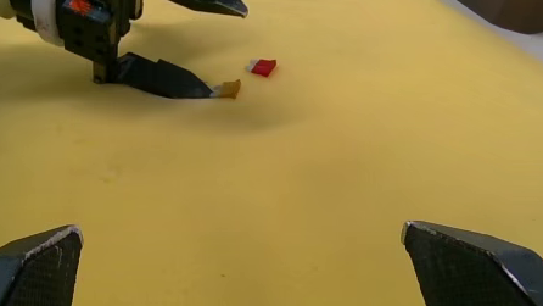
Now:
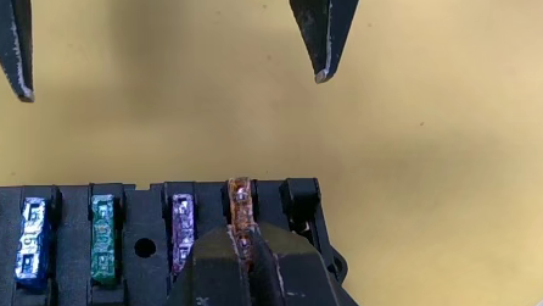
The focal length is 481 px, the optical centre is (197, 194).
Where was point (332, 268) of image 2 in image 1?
out of view
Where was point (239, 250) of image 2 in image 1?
on the gripper
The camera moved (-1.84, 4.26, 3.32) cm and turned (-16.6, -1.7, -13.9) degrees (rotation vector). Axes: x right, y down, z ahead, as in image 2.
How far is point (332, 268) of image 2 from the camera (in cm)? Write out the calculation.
In image 1: out of view, so can't triangulate
Depth by eye ~ 13.1 cm
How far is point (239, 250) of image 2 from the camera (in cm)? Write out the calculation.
In image 1: it moves with the camera, so can't triangulate
Depth by eye ~ 8.7 cm
